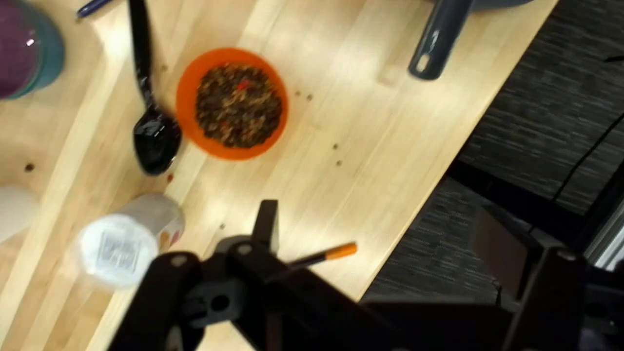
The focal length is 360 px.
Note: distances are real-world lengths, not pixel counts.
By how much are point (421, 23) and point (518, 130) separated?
4.166ft

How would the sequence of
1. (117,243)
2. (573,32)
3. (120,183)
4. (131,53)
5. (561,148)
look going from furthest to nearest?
1. (561,148)
2. (573,32)
3. (120,183)
4. (131,53)
5. (117,243)

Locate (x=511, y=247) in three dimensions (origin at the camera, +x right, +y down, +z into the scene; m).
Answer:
(0.073, 0.026, 0.131)

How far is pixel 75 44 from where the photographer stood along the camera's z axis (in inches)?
16.58

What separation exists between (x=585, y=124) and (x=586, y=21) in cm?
39.7

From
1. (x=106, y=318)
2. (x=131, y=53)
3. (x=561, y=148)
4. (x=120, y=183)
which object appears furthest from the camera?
(x=561, y=148)

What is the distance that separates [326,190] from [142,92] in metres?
0.245

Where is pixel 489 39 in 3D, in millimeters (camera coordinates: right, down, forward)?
(205, -158, 415)

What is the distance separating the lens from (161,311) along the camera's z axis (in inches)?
3.37

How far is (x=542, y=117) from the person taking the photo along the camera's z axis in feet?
4.753

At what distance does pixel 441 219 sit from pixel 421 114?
1.185 metres

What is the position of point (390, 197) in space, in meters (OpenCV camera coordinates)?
(0.098, 0.027, 0.451)

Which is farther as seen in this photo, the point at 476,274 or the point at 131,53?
the point at 476,274

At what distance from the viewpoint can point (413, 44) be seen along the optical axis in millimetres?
417

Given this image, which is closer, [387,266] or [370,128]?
[370,128]

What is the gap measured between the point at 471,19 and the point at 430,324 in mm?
419

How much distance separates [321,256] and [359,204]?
84 millimetres

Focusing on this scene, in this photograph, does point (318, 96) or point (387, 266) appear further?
point (387, 266)

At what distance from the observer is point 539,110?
1.443 meters

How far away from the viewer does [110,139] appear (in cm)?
44.2

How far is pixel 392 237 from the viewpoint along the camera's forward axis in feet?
1.506

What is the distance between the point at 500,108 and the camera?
1436 millimetres

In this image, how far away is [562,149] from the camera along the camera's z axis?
4.849 feet
